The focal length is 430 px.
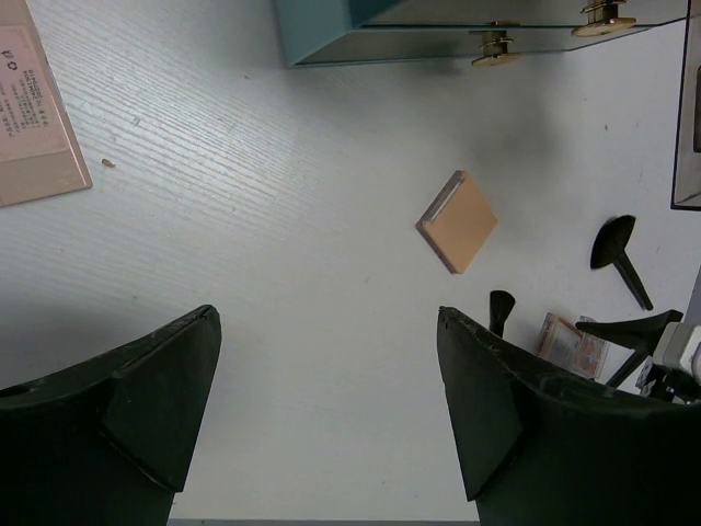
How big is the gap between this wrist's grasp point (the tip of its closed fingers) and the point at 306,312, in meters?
0.18

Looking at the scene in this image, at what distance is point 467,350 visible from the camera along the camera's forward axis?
11.1cm

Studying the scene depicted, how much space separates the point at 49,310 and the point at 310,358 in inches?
6.90

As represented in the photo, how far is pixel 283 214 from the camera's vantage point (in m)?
0.30

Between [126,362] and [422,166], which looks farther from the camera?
[422,166]

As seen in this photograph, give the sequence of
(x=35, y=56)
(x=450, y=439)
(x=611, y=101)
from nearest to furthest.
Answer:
(x=35, y=56), (x=450, y=439), (x=611, y=101)

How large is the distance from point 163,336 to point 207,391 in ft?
0.12

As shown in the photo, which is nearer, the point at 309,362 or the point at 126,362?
the point at 126,362

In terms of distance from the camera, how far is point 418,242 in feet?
1.23

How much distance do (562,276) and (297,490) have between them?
373mm

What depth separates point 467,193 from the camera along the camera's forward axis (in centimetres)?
38.5

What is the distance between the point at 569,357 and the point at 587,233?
0.15 metres

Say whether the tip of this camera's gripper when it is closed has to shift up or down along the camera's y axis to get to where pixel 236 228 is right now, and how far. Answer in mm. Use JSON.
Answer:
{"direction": "up", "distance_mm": 43}

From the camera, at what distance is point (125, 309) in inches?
10.21

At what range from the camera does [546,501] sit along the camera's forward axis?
0.232 feet

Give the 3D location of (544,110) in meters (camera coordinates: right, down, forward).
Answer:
(0.210, -0.162, 0.441)

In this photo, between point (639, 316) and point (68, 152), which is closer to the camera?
point (68, 152)

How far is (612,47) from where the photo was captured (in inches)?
19.31

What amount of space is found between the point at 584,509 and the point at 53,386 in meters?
0.09

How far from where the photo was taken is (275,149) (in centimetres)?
29.5

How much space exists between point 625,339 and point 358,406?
31.0 cm

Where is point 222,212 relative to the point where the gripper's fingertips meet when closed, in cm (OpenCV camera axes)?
(-7.3, -5.3, 13.3)

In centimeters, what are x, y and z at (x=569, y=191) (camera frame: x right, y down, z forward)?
(25.7, -8.6, 48.4)

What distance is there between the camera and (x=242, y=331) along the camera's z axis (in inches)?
11.88

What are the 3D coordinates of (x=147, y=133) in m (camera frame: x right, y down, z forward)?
(-0.115, -0.079, 0.252)

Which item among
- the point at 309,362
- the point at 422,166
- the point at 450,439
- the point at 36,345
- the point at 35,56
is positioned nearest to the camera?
the point at 35,56

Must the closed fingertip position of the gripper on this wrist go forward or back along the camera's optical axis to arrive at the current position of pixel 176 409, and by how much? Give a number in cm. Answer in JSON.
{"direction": "back", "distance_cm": 3.7}
